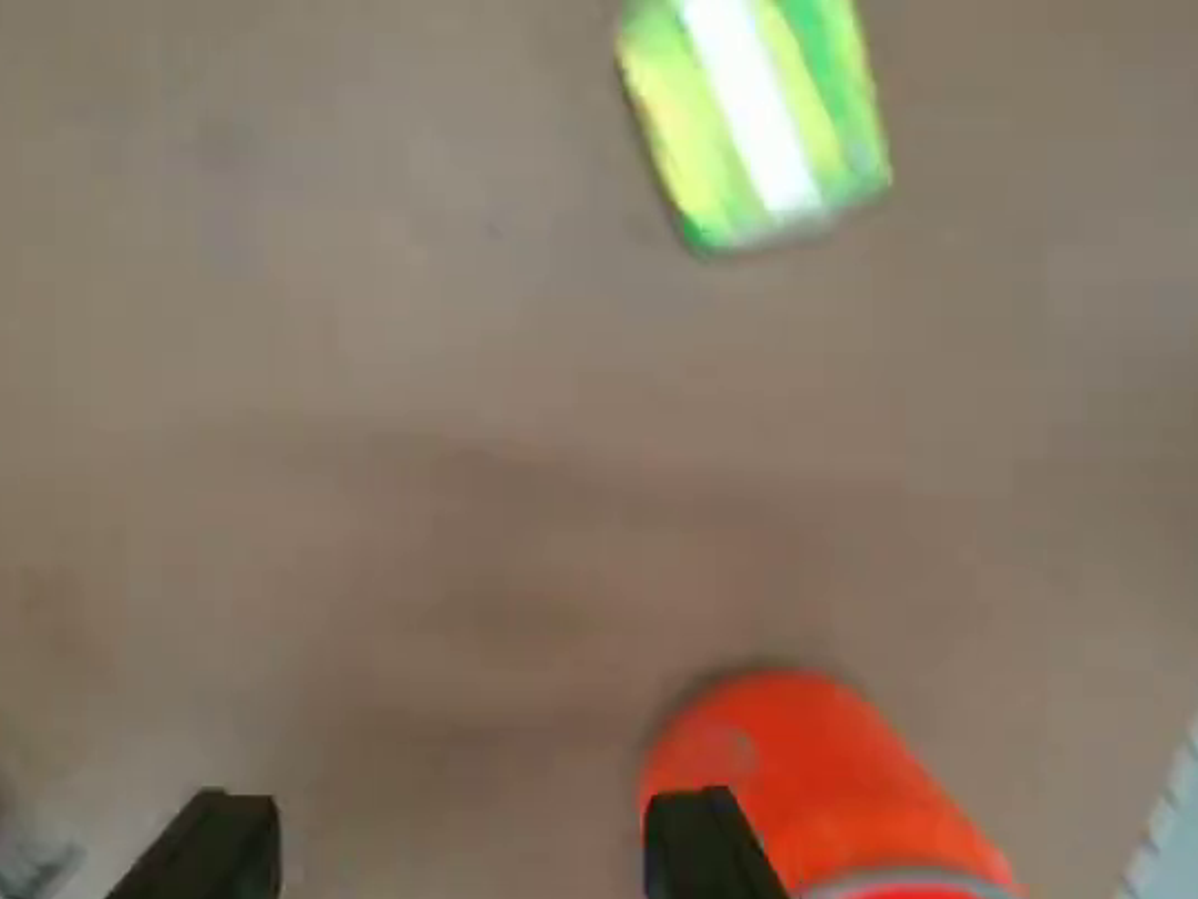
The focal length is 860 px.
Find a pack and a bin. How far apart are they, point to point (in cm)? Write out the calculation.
Pack: pixel (754, 120), depth: about 43.2 cm
Bin: pixel (831, 820), depth: about 41.2 cm
Difference in the image plane: about 35.0 cm
Depth difference = 43.2 - 41.2 = 2.0 cm
Total distance = sqrt(difference in the image plane^2 + depth difference^2) = sqrt(35.0^2 + 2.0^2) = 35.1 cm
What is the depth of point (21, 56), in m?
0.466
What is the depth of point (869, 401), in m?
0.528
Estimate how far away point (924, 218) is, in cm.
50.1
